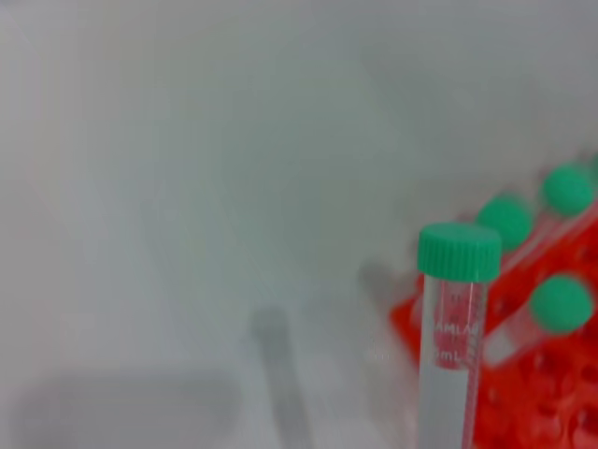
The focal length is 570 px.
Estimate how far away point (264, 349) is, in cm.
30.9
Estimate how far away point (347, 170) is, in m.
0.374
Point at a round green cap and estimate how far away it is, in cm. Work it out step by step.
Pixel: (562, 304)
Edge pixels: (538, 322), (584, 287)
Size in pixels = √((584 − 538)² + (322 − 287)²) = 58 px
True size ≈ 2.2 cm
Distance = focal length × true size ÷ size in pixels = 570 × 2.2 ÷ 58 = 21.6 cm
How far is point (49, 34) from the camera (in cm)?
38.3
